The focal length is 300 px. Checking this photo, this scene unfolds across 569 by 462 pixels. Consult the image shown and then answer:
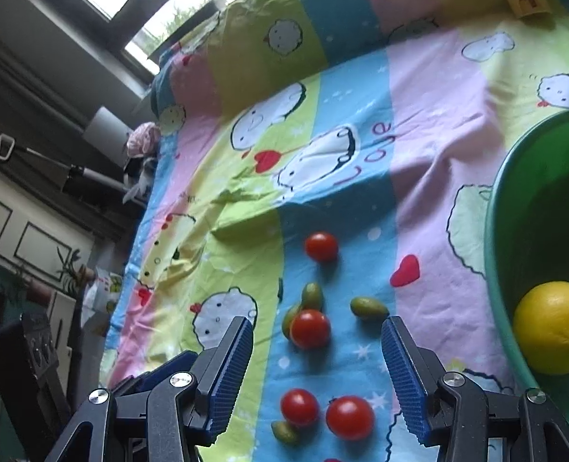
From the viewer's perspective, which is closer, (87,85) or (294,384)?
(294,384)

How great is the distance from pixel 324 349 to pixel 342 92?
348 mm

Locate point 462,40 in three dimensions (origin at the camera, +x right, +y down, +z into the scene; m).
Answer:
(0.236, -0.275, 0.294)

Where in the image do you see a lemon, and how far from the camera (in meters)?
[556,333], 0.085 meters

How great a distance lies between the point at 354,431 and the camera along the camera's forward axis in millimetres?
151

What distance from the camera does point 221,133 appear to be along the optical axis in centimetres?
56.4

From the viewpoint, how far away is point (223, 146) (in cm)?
52.4

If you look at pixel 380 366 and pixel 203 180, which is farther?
pixel 203 180

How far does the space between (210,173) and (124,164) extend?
483mm

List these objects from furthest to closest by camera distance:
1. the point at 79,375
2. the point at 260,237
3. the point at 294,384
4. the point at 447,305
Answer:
1. the point at 79,375
2. the point at 260,237
3. the point at 294,384
4. the point at 447,305

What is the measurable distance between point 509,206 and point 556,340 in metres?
0.078

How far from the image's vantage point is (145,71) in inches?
46.83

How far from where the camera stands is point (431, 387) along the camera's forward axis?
6.6cm

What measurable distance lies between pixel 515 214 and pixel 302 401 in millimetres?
190

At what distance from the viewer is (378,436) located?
0.156 metres

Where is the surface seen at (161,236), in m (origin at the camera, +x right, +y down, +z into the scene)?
(-0.208, 0.006, 0.468)

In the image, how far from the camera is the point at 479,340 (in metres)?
0.127

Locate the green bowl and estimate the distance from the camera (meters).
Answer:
(496, 225), 0.113 meters

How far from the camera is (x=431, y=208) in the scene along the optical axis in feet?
0.676
